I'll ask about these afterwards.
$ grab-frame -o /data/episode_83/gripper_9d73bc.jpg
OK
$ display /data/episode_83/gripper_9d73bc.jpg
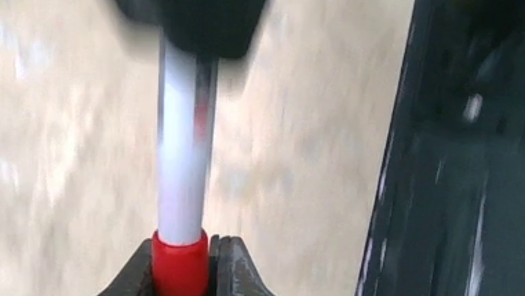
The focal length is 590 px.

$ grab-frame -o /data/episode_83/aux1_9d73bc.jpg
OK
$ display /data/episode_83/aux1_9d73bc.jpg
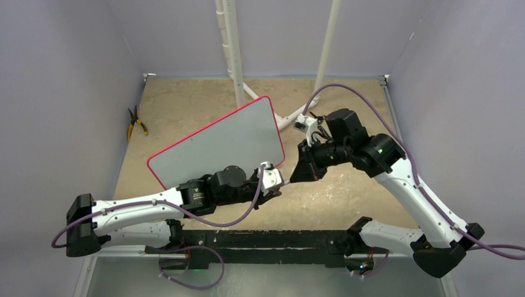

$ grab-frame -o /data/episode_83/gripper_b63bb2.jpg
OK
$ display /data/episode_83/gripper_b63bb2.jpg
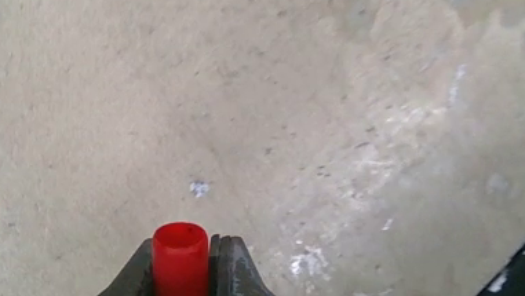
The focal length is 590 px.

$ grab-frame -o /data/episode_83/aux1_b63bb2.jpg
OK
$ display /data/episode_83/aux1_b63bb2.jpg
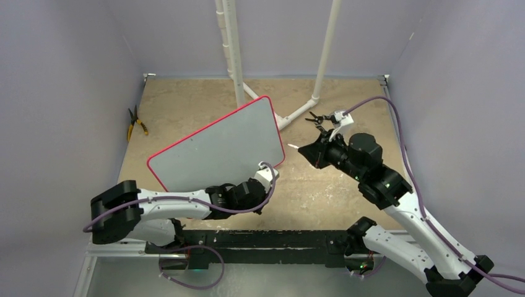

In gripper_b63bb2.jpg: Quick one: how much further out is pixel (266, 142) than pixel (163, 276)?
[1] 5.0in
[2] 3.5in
[2]
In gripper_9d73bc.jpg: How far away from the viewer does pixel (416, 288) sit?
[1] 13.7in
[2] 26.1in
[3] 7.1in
[1]
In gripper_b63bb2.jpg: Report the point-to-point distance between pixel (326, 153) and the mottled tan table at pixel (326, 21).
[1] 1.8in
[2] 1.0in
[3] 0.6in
[1]
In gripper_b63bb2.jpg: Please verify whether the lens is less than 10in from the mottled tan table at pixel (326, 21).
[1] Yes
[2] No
[1]
